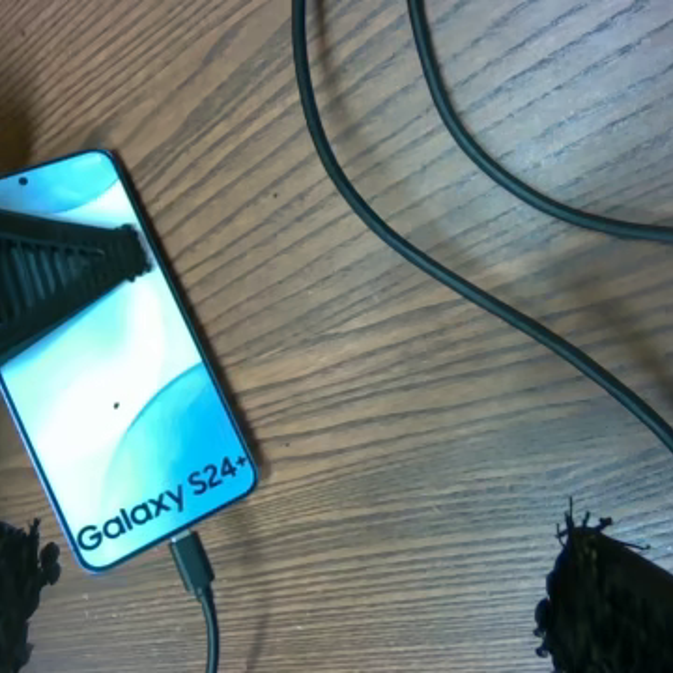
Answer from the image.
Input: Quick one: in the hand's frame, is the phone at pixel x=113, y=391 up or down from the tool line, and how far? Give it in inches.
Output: 2.0 down
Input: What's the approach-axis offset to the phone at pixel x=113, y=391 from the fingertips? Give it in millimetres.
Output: 141
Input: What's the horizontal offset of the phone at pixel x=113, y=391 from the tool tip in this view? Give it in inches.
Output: 3.0 to the left
